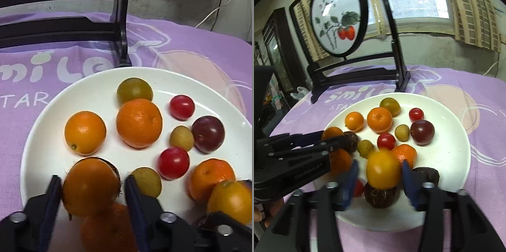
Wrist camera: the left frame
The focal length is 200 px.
Prompt: Of the black wooden stand at column 19, row 30 and the white plate at column 250, row 146, which one is farther from the camera?
Response: black wooden stand

Prompt: What is the depth value of pixel column 188, row 14, in inches? Number only.
Response: 34.0

Prompt: Less than 6 inches between the lens and pixel column 231, row 87? Return a boolean.
Response: False

Prompt: Looking at this photo, what's the depth of pixel column 74, row 38, in inches? Number only.
Response: 10.5

Prompt: Now find how far pixel column 82, row 69 is from pixel column 235, row 163. (Unit: inches) Number only.
Response: 9.1

Prompt: whats closer to the camera pixel column 235, row 163 or pixel column 0, row 184
Response: pixel column 0, row 184

Prompt: Pixel column 82, row 69 further away than pixel column 91, row 126? Return a boolean.
Response: True

